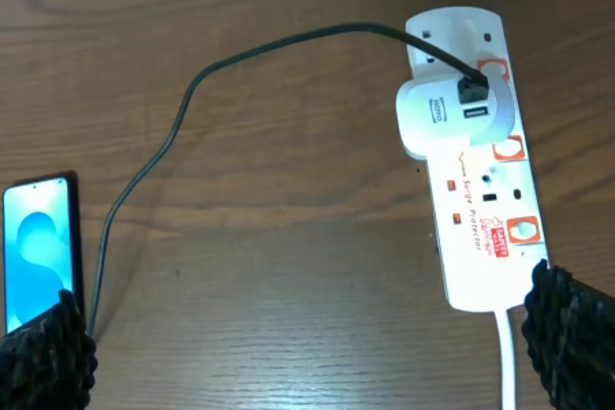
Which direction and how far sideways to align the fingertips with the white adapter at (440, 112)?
To line the gripper up with the white adapter at (440, 112), it needs to move 8.9 cm right.

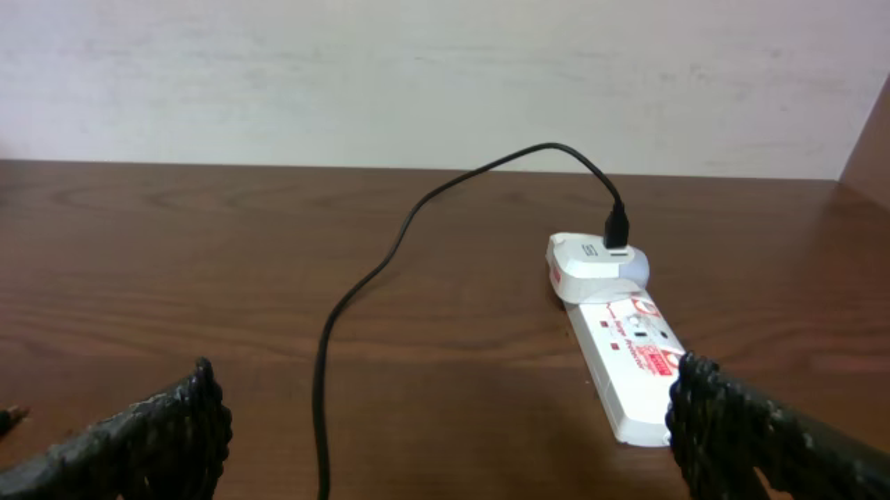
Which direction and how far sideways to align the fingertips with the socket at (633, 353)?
To line the gripper up with the socket at (633, 353), it needs to move 12.7 cm right.

